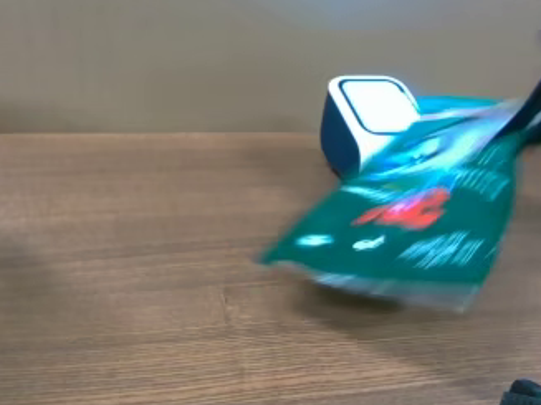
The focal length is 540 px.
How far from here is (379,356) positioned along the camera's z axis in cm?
34.1

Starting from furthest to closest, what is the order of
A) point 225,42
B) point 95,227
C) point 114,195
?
point 225,42, point 114,195, point 95,227

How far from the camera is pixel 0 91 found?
1.772 feet

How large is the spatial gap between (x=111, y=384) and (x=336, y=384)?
13.0 centimetres

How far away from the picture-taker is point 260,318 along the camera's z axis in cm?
35.7

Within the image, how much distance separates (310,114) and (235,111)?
90mm

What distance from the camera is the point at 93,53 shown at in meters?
0.545

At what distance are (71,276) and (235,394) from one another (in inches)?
5.96

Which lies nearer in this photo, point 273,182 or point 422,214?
point 422,214

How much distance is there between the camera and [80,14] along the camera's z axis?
1.716ft

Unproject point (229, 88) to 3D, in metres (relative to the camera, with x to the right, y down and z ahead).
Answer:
(-0.048, -0.127, 0.601)

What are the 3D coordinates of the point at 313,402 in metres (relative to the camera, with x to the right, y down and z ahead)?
(0.024, 0.113, 0.302)

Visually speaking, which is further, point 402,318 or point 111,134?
point 111,134

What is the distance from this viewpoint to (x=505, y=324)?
38.3 centimetres

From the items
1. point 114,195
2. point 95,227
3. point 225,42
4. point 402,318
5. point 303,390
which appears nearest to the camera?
point 303,390

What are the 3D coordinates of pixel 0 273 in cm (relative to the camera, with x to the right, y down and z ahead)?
(-19.0, 5.0, 36.2)

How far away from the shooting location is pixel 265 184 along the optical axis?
524 millimetres

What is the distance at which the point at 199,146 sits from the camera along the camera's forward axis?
583mm

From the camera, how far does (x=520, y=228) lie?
50.9 cm

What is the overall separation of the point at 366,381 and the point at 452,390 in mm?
51

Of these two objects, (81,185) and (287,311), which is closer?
(287,311)

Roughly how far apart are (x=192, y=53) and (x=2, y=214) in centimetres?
26.1

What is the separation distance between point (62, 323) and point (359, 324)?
0.195 m
